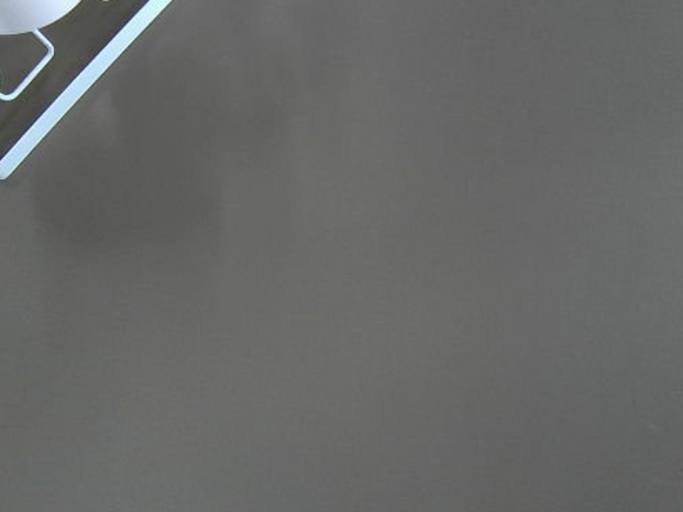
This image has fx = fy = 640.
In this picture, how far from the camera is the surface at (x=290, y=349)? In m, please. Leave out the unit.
0.364
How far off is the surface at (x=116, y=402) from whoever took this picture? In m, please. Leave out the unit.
0.373
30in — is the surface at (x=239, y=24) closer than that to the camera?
yes
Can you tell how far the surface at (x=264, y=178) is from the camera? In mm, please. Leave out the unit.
381
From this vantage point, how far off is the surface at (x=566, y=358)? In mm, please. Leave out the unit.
342
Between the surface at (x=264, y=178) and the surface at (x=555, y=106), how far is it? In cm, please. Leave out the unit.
17.4
